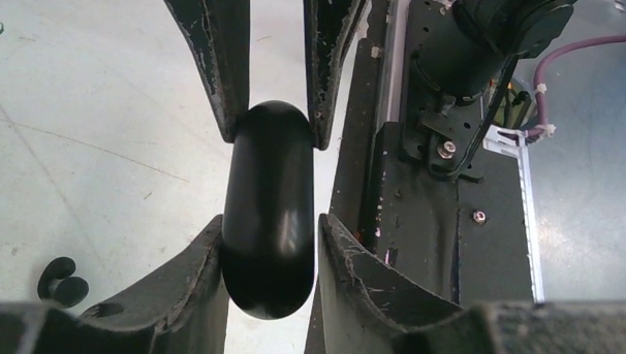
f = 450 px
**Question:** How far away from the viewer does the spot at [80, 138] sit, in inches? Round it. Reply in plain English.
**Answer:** The range from the camera to the spot at [80, 138] is 11 in.

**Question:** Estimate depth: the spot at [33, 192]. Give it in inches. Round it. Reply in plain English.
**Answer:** Measured from the camera, the spot at [33, 192] is 10 in away.

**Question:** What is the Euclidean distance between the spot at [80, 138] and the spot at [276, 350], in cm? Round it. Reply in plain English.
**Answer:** The straight-line distance between the spot at [80, 138] and the spot at [276, 350] is 18 cm.

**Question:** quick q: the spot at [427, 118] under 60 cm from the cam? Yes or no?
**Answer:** Yes

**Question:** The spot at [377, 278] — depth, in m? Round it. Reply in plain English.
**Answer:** The estimated depth of the spot at [377, 278] from the camera is 0.09 m.

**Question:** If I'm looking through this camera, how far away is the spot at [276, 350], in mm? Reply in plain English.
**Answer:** The spot at [276, 350] lies at roughly 247 mm from the camera.

